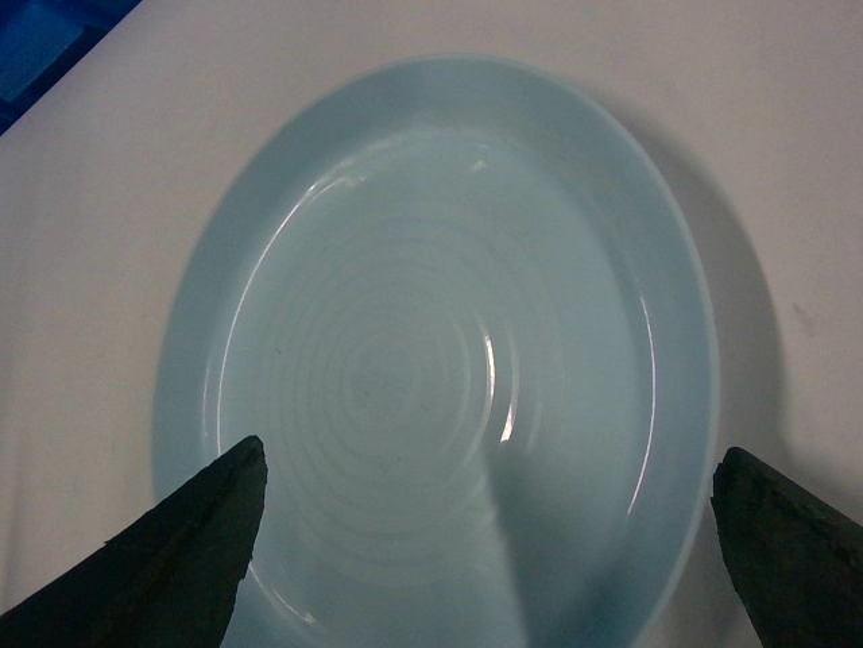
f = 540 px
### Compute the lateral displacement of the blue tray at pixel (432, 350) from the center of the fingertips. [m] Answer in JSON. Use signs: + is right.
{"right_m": -0.012}

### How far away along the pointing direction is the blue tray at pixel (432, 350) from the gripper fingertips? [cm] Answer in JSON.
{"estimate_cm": 5.1}

